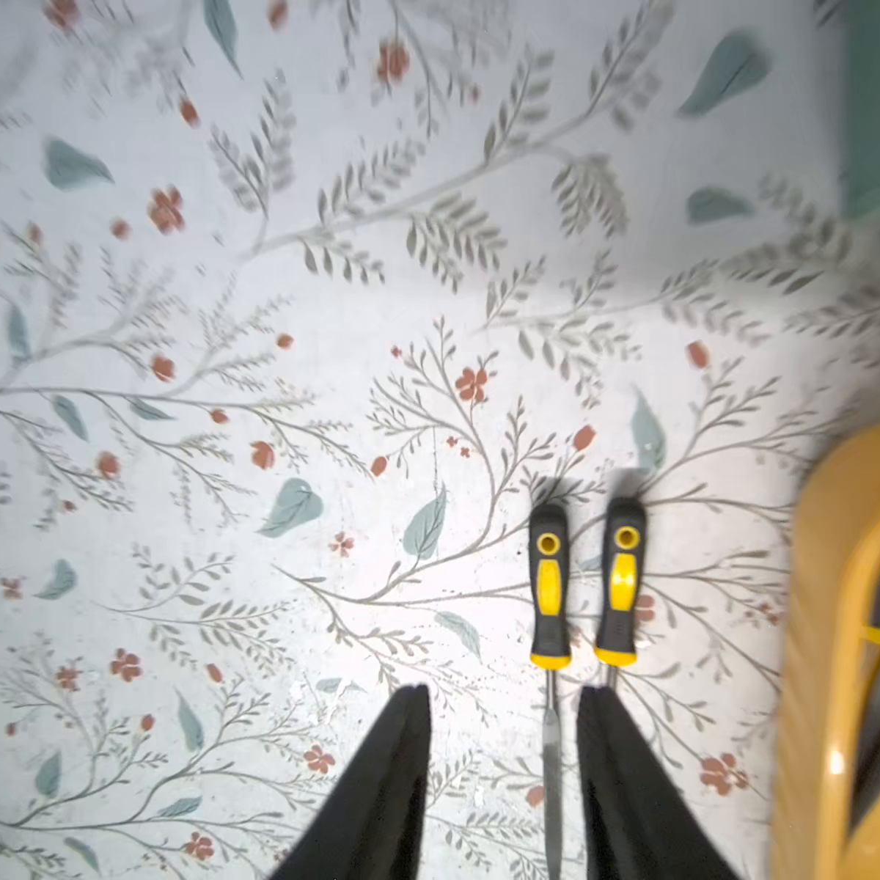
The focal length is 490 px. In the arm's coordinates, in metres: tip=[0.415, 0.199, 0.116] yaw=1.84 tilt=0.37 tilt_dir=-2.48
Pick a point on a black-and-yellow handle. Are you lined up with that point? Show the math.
Black-and-yellow handle: pixel (622, 563)
Where the gripper would land: (549, 541)
Error right in the picture ≈ 0.027 m
Error up in the picture ≈ -0.006 m
Picture right, in the arm's axes = (cos(yaw), sin(yaw)) = (cos(1.84), sin(1.84)) = (-0.266, 0.964)
Picture up, in the arm's axes = (-sin(yaw), cos(yaw)) = (-0.964, -0.266)
Move = error right * picture right + error up * picture up = 0.027 * (-0.266, 0.964) + (-0.006) * (-0.964, -0.266) = (-0.001, 0.028) m
Goal = tip + move = (0.415, 0.199) + (-0.001, 0.028) = (0.414, 0.227) m
Length of the move = sqrt((-0.001)^2 + 0.028^2) = 0.028 m
Lined up (within 0.02 m)? 0.028 >= 0.02, so no
